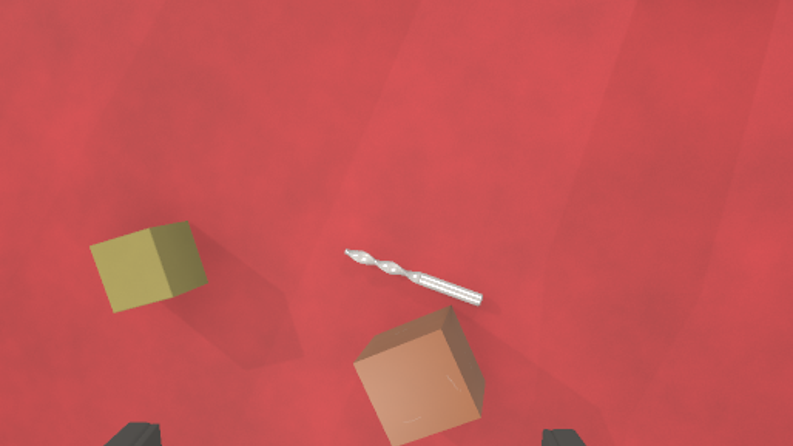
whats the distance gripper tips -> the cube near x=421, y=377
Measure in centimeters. 13.3 centimeters
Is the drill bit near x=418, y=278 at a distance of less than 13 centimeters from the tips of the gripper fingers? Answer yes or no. no
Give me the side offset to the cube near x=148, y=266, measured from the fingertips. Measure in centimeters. left by 11.2 centimeters
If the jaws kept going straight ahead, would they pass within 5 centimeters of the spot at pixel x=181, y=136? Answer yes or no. no
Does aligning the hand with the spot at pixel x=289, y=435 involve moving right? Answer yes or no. no
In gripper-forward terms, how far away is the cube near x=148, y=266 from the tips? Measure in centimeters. 16.1 centimeters
